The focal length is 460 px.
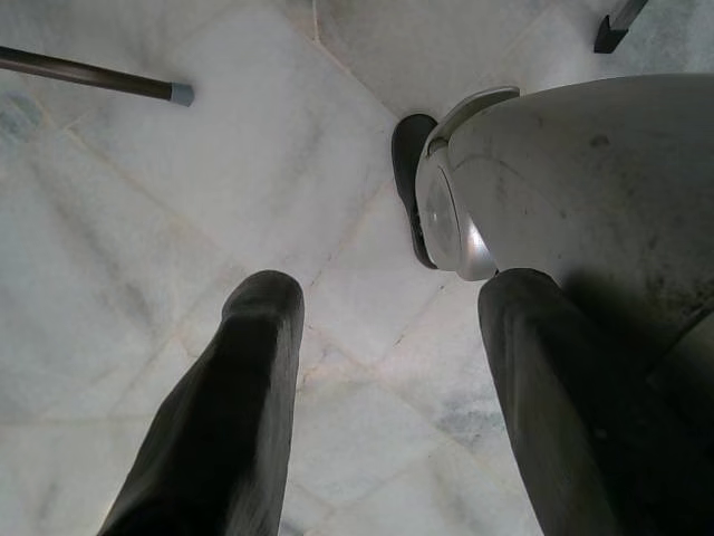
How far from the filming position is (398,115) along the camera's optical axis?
0.560 m

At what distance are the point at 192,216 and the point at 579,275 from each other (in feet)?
1.926

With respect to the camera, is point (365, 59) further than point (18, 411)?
No

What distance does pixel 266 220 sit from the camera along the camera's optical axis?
1.988 ft

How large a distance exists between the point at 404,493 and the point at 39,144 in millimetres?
727

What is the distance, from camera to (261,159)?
0.583 meters

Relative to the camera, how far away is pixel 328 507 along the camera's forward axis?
73.3cm

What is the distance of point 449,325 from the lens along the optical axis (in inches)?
24.95

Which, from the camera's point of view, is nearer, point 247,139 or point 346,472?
point 247,139

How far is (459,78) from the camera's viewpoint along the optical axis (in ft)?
1.791

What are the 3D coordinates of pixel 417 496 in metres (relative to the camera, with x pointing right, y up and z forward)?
(0.086, -0.365, 0.717)

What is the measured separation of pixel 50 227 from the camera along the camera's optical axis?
0.623 m

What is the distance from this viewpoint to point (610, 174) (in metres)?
0.094

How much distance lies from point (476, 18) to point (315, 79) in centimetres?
20.3

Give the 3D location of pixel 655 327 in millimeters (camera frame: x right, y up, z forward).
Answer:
(46, -10, 72)

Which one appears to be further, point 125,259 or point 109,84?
point 125,259

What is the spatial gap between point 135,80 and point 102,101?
9.7 centimetres
